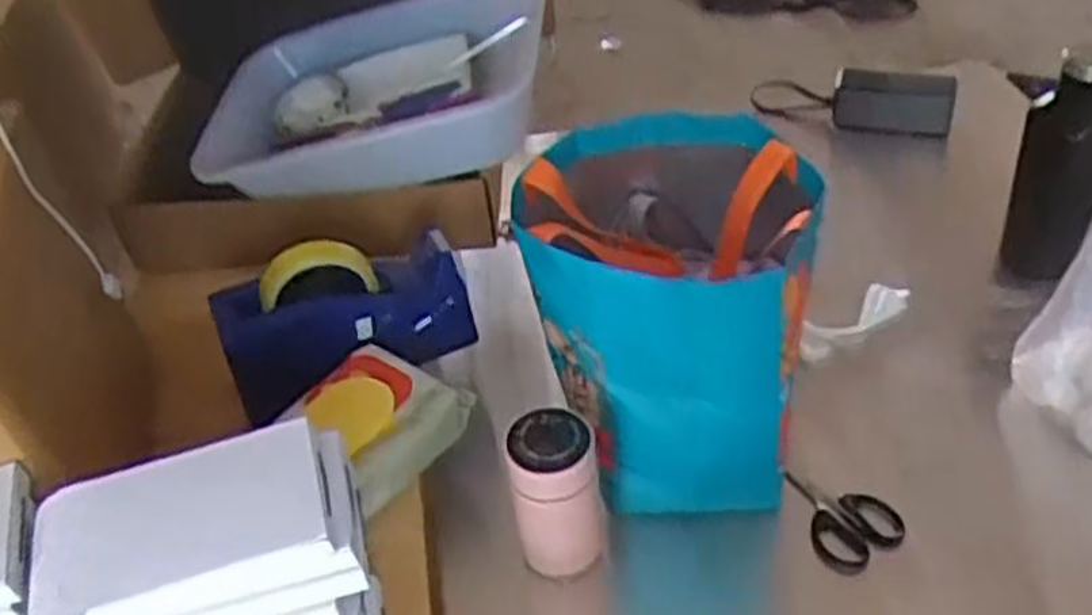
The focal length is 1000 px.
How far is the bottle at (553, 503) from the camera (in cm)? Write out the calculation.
Endpoints: (543, 407), (567, 577)
Physical size ≈ 12.6 cm
Apparent size = sqrt((567 - 543)^2 + (577 - 407)^2) = 172 px
Distance = focal length * physical size / apparent size = 1000 * 12.6 / 172 = 73.3 cm
